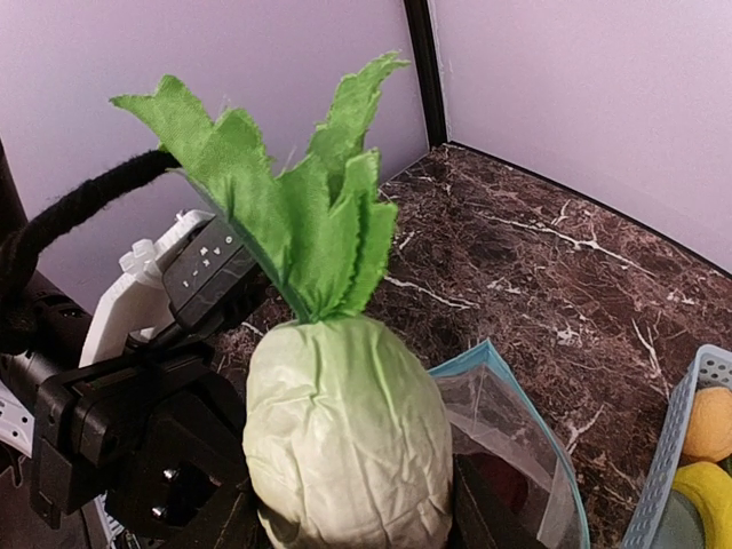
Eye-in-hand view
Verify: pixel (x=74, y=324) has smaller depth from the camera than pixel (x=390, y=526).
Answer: no
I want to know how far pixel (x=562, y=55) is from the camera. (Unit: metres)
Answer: 0.453
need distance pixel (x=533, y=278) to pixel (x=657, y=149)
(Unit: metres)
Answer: 0.268
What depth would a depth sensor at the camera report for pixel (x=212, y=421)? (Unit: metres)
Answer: 0.126
